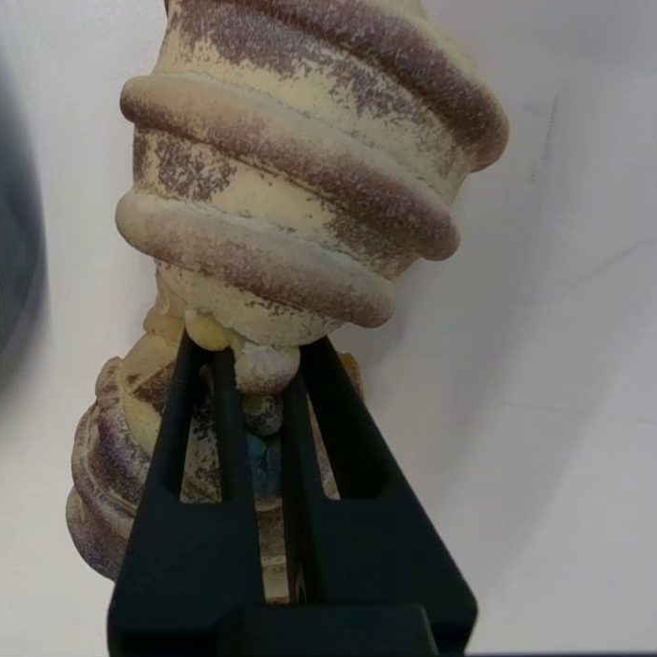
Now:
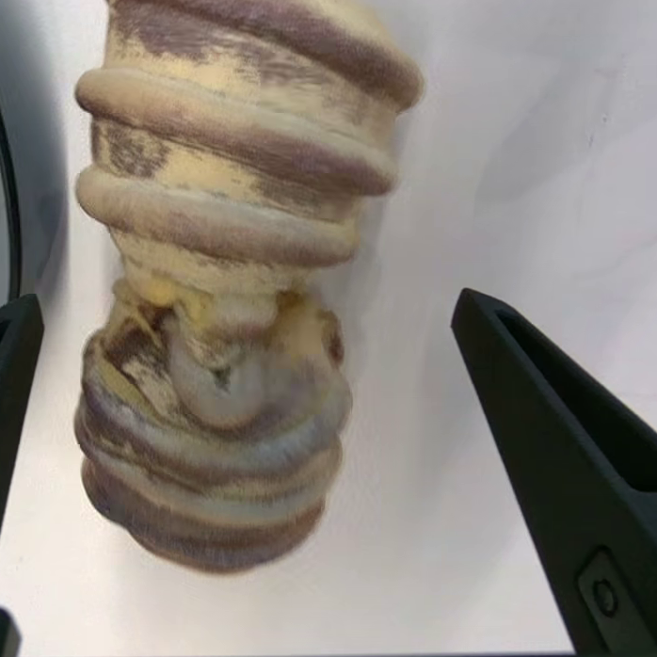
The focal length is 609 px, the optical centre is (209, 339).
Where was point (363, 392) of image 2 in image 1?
hidden
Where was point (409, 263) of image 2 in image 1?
hidden
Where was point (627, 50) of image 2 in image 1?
[574, 82]
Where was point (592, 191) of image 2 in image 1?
[549, 217]
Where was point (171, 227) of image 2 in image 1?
moved
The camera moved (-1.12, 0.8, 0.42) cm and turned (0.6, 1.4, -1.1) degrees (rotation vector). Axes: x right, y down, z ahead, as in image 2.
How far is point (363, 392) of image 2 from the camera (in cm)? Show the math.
Same point in image 1: hidden, so can't triangulate
Depth ~ 16.9 cm
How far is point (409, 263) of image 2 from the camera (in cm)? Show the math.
Same point in image 1: hidden, so can't triangulate
Depth ~ 14.8 cm
